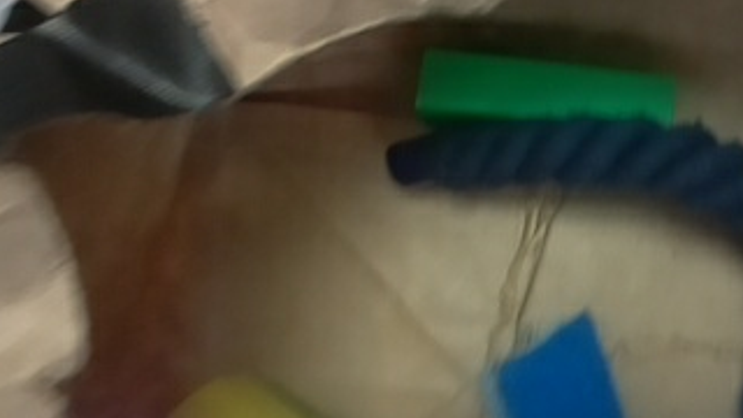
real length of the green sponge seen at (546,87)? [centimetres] roughly 6.0 centimetres
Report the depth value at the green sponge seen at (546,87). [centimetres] roughly 18.1 centimetres
